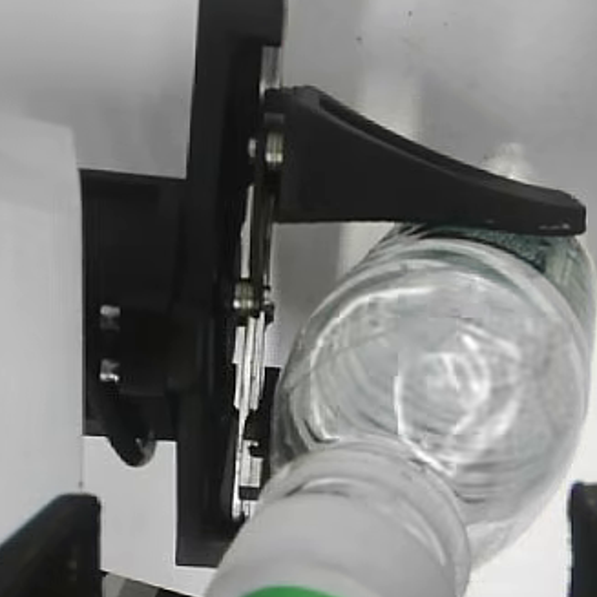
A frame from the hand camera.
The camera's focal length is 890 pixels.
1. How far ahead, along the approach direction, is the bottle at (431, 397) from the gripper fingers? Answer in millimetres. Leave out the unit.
40
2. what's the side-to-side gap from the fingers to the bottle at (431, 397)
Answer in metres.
right 0.018
